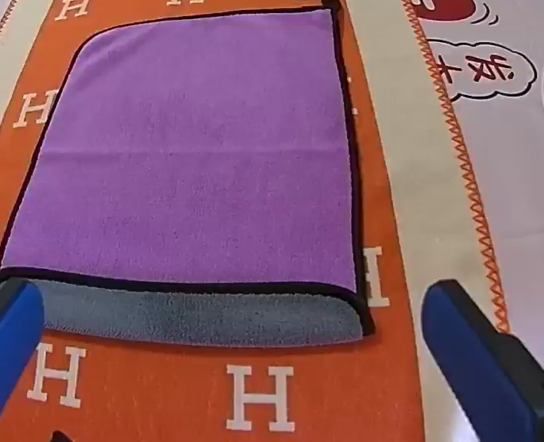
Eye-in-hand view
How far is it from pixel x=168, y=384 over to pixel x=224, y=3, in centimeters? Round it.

Approximately 41 cm.

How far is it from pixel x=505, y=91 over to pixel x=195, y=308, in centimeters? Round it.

Approximately 35 cm.

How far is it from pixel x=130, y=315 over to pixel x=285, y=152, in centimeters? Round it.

Approximately 18 cm.

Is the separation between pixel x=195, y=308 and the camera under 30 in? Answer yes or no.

Yes.

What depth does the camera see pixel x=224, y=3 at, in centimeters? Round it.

Approximately 49 cm.

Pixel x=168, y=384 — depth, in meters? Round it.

Approximately 0.31 m.

